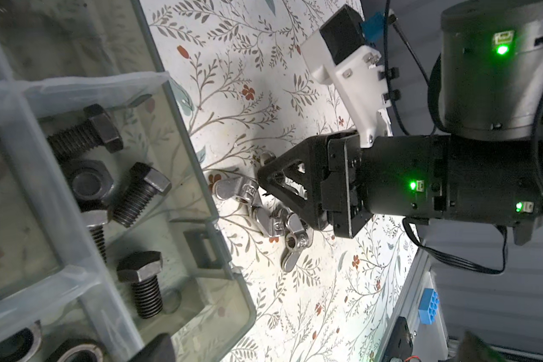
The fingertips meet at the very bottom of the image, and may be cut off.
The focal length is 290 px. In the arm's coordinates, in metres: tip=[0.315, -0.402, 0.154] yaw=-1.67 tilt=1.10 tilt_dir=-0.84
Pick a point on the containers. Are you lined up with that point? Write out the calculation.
Containers: at (39, 178)
Going straight down, the gripper lands at: (142, 315)
Error right in the image ≈ -0.060 m
Error up in the image ≈ 0.059 m
Image right, in the arm's axes = (cos(yaw), sin(yaw)) = (cos(-1.67), sin(-1.67)) = (-0.099, -0.995)
Image up, in the arm's axes = (-sin(yaw), cos(yaw)) = (0.995, -0.099)
Move = error right * image right + error up * image up = -0.060 * (-0.099, -0.995) + 0.059 * (0.995, -0.099) = (0.065, 0.054) m
New position = tip + move = (0.315, -0.402) + (0.065, 0.054) = (0.380, -0.348) m
Distance to move = sqrt(0.065^2 + 0.054^2) = 0.085 m
Lined up (within 0.02 m)? 0.085 >= 0.02, so no
